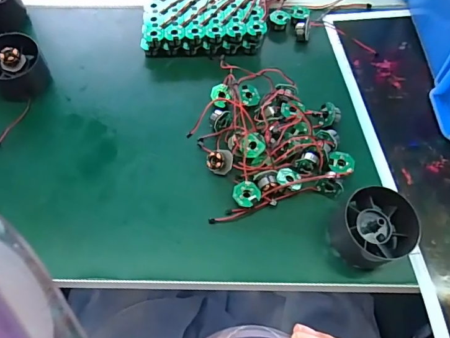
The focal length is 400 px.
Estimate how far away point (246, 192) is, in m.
0.31
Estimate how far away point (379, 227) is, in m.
0.27
